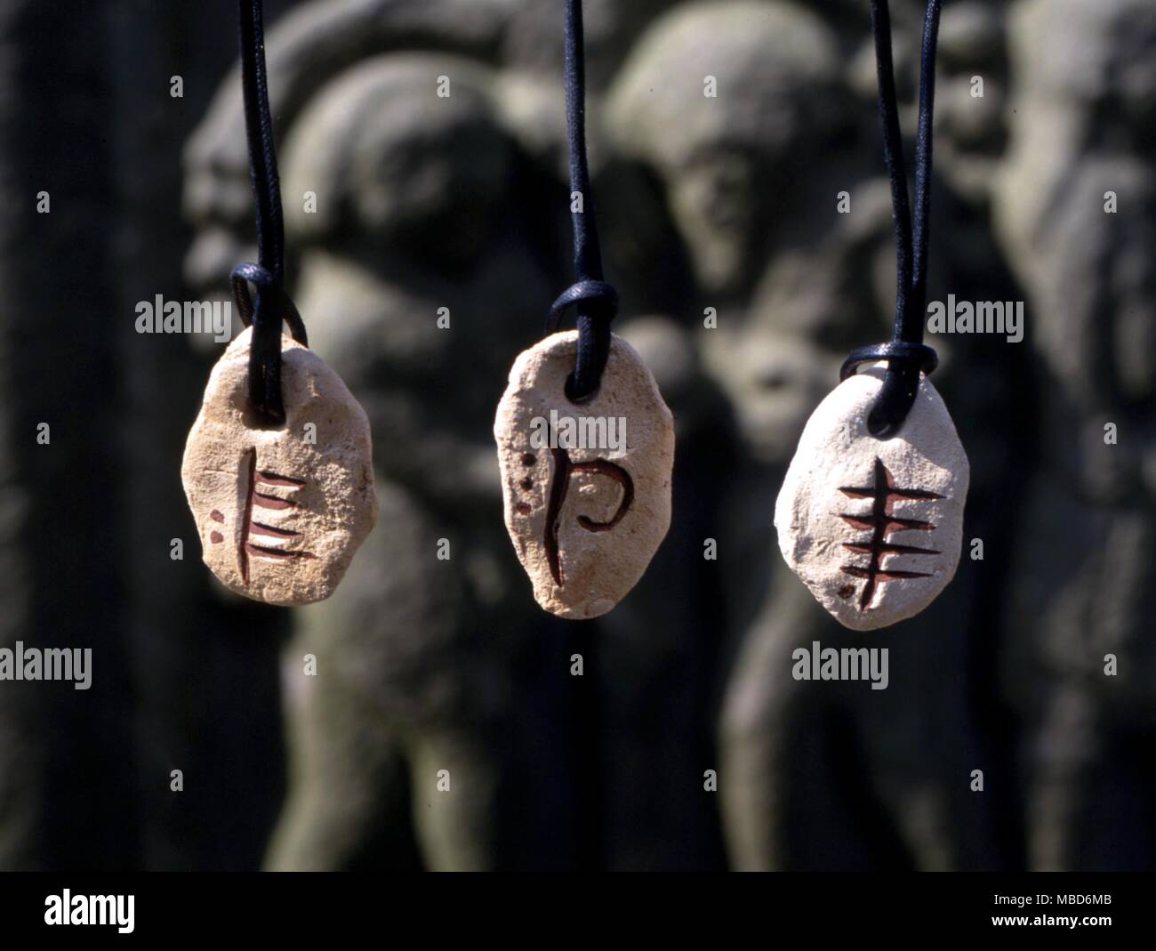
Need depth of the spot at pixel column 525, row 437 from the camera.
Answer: It's about 27.1 cm away.
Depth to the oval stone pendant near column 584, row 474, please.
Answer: 27.3 cm.
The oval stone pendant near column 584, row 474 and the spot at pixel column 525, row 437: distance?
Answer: I get 0.9 cm.
